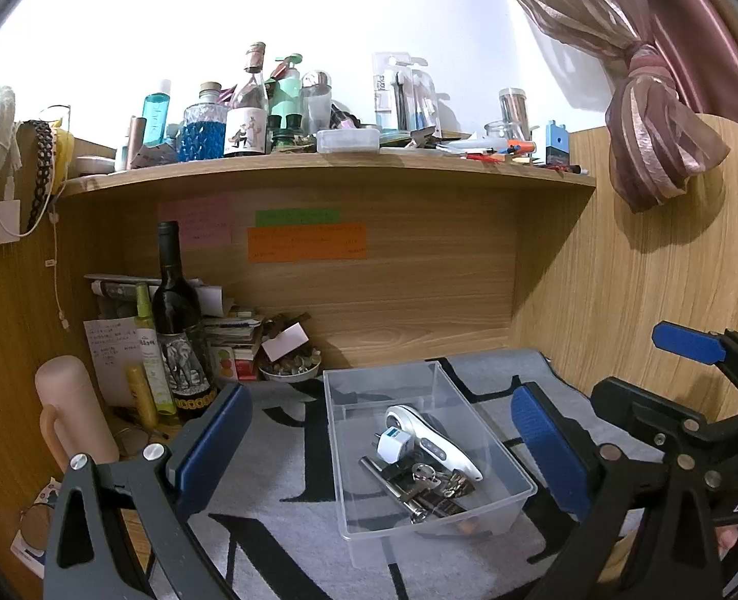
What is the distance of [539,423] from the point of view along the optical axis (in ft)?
0.276

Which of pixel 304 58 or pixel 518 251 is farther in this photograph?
pixel 518 251

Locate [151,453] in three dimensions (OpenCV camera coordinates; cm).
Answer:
(-6.0, 4.2, 6.3)

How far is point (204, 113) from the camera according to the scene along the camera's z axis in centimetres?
28.7

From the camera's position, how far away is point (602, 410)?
95 millimetres

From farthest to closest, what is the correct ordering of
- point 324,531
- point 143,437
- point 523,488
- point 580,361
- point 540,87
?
point 540,87 > point 580,361 > point 143,437 > point 324,531 > point 523,488

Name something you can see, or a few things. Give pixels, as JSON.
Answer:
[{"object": "clear bin", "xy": [504, 482]}]

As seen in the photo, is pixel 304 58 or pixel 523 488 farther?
pixel 304 58

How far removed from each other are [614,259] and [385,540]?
45.2 cm

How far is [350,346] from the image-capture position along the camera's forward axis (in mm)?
587

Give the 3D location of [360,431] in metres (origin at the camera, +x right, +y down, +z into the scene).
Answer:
(-0.013, 0.175, 0.391)

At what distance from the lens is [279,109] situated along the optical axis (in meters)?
0.392

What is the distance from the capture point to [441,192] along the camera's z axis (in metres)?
0.544

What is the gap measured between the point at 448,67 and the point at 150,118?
0.556 m

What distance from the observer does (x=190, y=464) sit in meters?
0.065

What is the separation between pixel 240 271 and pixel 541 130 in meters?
0.568

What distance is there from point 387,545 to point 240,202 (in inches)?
20.31

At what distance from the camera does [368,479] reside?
1.012 ft
